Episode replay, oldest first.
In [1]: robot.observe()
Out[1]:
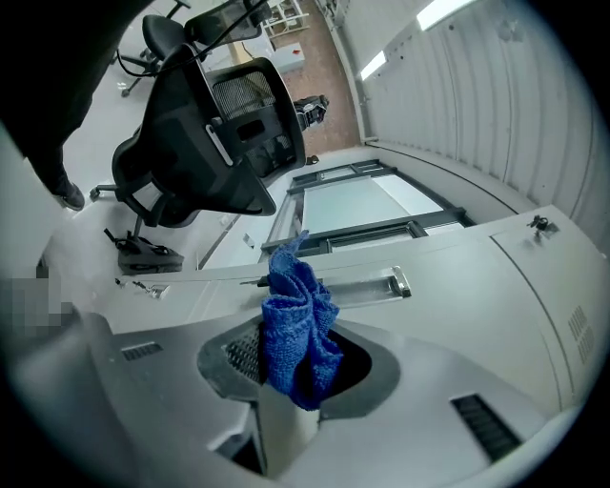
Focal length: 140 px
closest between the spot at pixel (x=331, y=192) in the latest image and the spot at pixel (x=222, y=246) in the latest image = The spot at pixel (x=222, y=246) in the latest image
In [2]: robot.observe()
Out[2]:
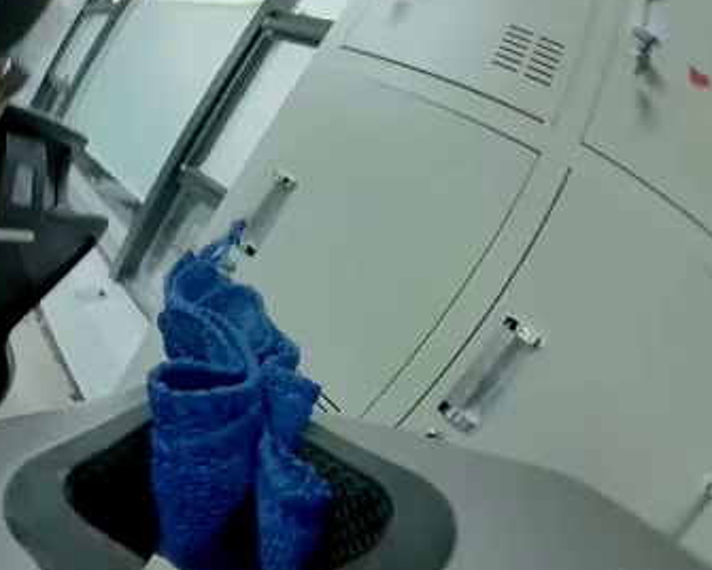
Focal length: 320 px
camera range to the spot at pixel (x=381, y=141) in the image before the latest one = 9.3 ft
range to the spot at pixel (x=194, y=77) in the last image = 4.3 ft
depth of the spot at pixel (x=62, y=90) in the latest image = 5.2 ft
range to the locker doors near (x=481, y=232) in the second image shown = 1.0 ft
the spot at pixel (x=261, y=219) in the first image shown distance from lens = 5.2 ft
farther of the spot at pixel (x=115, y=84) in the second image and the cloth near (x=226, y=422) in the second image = The spot at pixel (x=115, y=84) in the second image
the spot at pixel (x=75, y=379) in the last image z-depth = 3.3 ft
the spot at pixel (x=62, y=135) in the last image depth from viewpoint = 0.9 ft
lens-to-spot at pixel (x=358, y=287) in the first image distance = 0.5 ft
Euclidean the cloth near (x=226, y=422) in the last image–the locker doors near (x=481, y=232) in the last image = 1.0 ft
